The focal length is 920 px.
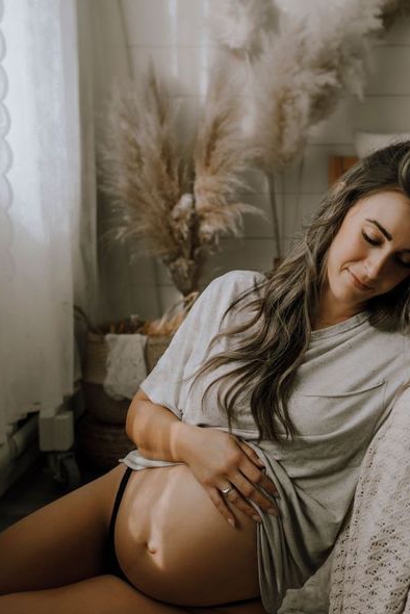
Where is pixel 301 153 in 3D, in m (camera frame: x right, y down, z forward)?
(0.32, -0.51, 3.11)

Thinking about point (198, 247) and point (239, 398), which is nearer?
point (239, 398)

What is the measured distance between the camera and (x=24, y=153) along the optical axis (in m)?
2.46

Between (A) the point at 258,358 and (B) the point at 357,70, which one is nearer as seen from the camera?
(A) the point at 258,358

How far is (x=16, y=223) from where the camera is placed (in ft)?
7.93

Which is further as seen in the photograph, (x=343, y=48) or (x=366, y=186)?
(x=343, y=48)

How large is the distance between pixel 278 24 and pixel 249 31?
0.55 feet

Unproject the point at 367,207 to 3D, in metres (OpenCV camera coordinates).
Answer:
(0.26, -0.16, 1.49)

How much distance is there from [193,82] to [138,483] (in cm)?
201

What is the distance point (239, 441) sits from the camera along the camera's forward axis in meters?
1.55

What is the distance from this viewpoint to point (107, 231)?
10.8ft

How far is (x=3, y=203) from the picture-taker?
2.15 m

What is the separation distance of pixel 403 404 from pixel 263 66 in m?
1.83

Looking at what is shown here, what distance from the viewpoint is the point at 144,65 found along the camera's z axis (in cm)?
334

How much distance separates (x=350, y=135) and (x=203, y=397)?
6.48ft

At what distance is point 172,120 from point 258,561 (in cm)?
190

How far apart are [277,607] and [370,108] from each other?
214 cm

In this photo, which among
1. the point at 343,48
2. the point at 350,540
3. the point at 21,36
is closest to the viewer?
the point at 350,540

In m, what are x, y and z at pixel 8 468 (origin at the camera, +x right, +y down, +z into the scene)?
(-0.58, 0.48, 2.72)

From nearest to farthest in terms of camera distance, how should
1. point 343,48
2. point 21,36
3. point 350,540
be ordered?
point 350,540 → point 21,36 → point 343,48

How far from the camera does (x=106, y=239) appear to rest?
338 cm

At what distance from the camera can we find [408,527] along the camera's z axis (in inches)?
53.0

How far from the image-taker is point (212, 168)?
3.01 metres
